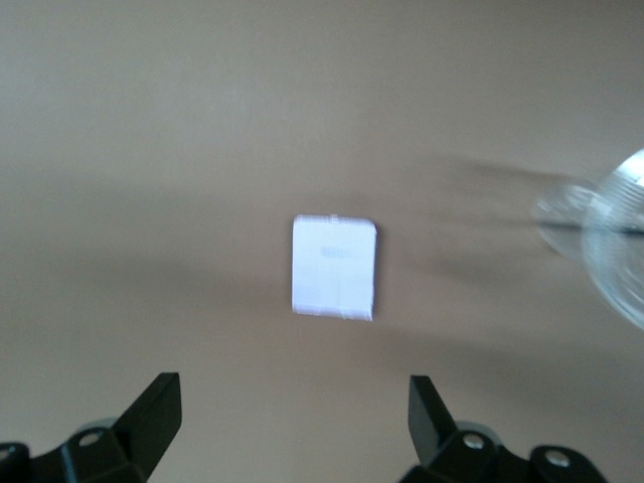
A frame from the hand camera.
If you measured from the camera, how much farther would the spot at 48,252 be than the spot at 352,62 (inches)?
approx. 3.4 inches

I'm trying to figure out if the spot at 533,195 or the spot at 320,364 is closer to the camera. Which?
the spot at 533,195

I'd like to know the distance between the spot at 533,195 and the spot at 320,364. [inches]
approx. 9.8 inches

